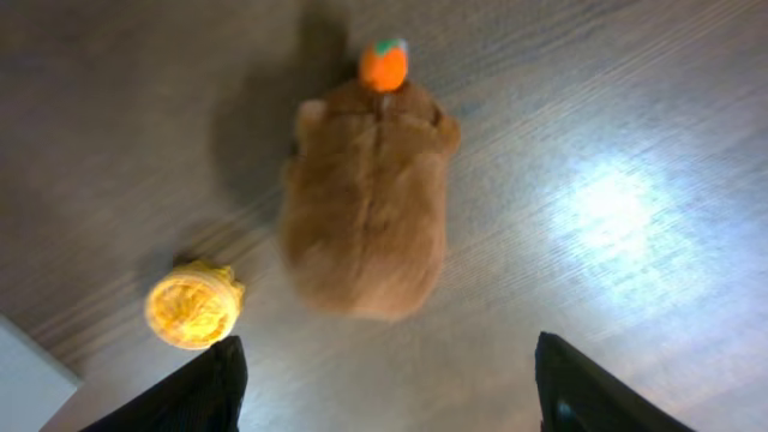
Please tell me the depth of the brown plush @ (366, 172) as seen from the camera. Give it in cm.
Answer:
Approx. 15.1 cm.
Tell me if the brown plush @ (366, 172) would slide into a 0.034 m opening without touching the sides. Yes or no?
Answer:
No.
